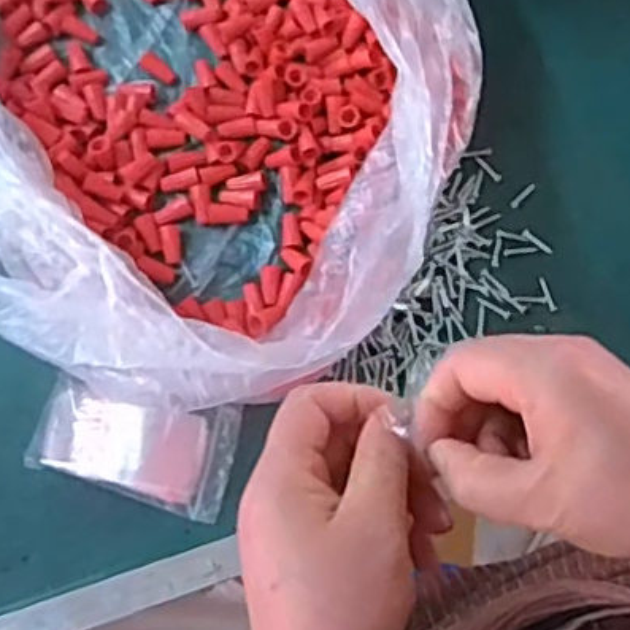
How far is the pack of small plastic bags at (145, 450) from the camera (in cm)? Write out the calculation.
Edge pixels: (42, 417), (231, 469)
True size: about 10.2 cm
Size in pixels = sqrt((231 - 42)^2 + (469 - 417)^2) = 196 px
Focal length: about 890 px
Depth = focal length * true size / size in pixels = 890 * 10.2 / 196 = 46.3 cm
